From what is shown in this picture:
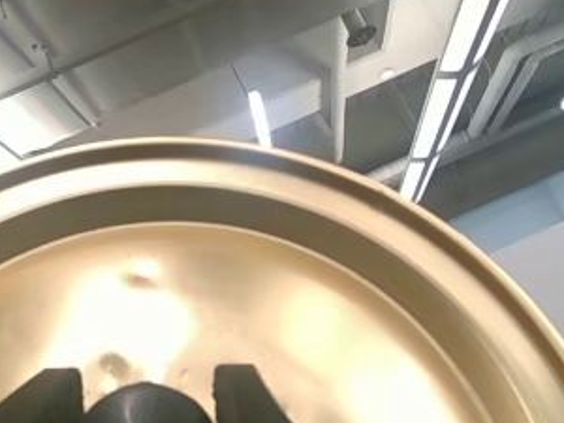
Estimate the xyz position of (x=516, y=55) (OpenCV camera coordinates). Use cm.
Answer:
(137.3, -92.3, 441.3)

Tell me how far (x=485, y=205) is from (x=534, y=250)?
493.2 cm

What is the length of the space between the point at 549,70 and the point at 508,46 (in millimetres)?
675

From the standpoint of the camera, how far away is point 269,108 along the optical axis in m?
3.57

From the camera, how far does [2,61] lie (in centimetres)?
227.3

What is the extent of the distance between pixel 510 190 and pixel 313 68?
2480 mm

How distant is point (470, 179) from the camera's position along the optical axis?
536.0 centimetres

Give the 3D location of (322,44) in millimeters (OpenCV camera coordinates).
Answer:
(169, -722, 3176)

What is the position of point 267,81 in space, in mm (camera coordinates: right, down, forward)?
(-69, -587, 3318)

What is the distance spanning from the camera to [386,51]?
137.88 inches

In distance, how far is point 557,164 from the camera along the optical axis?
17.305ft

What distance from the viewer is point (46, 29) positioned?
2.21 meters

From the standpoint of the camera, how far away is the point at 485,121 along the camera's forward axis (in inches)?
206.71

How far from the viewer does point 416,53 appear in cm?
365.3

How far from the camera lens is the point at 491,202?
532.7cm
